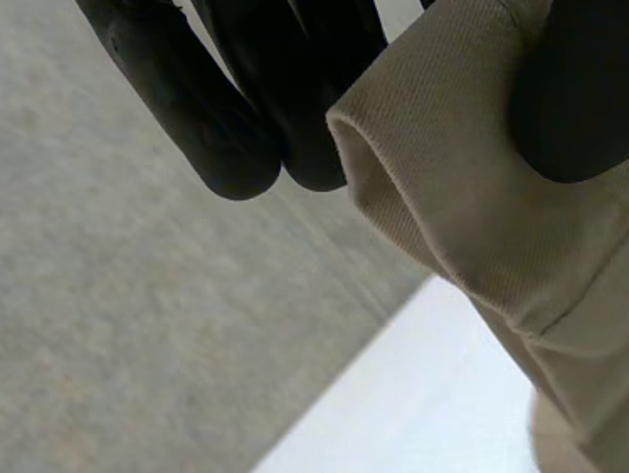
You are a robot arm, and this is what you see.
deeper of the surface at 101,165 and the surface at 145,19: the surface at 101,165
the surface at 332,463 distance from lens: 633 millimetres
Euclidean distance the surface at 345,192 to the surface at 14,15: 361 millimetres
the surface at 14,15 depth estimate: 614 millimetres
distance camera to the surface at 133,315: 670 millimetres
the surface at 68,113 camera range: 636 millimetres
the surface at 345,192 distance from lens: 742 millimetres
